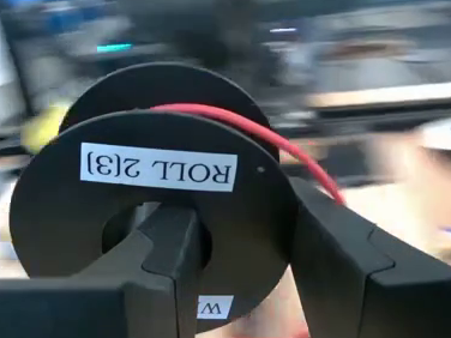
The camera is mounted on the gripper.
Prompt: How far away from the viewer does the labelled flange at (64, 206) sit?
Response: 9.1 cm

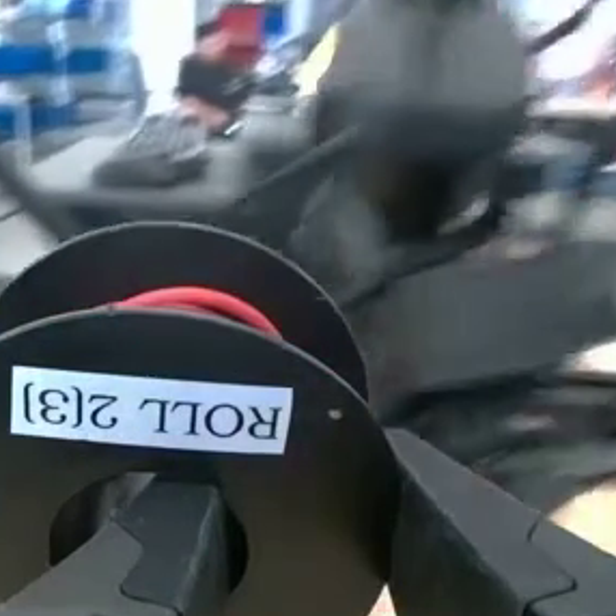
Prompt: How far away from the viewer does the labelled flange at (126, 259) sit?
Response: 10.7 cm

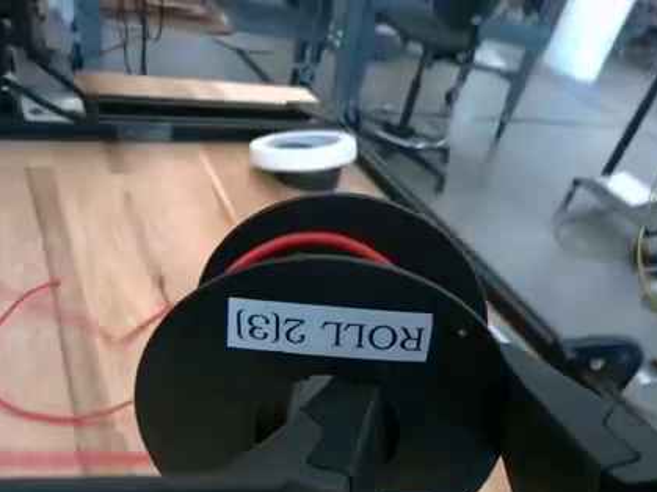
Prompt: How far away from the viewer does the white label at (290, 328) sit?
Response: 8.7 cm

